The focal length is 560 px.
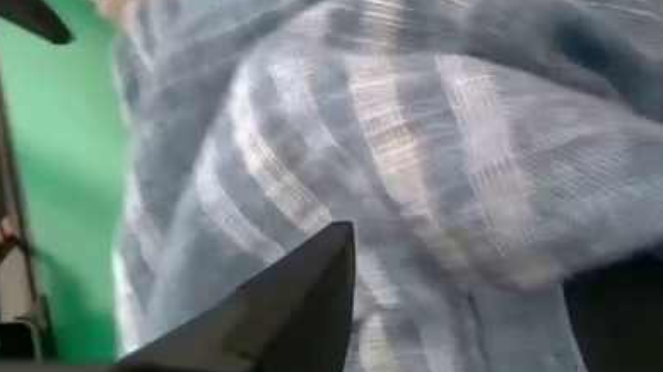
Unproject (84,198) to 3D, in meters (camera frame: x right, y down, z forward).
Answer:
(-0.141, 0.007, 0.346)

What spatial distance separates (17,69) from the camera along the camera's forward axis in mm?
447

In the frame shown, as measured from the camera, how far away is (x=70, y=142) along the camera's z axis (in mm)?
371

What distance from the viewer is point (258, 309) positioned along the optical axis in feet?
0.230

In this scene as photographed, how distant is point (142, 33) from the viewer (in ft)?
0.639

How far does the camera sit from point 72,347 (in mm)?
322

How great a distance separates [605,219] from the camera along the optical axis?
0.273 feet

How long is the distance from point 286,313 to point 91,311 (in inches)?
11.07

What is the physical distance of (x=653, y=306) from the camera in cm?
7.1

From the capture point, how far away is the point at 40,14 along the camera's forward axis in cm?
22.2

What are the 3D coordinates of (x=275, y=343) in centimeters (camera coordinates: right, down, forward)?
(-0.6, 1.7, 6.3)

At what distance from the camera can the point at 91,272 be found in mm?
326

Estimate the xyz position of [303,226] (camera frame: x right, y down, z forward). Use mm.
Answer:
(-5, 8, 120)

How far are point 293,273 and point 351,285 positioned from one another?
0.76 inches

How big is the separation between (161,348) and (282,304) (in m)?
0.014
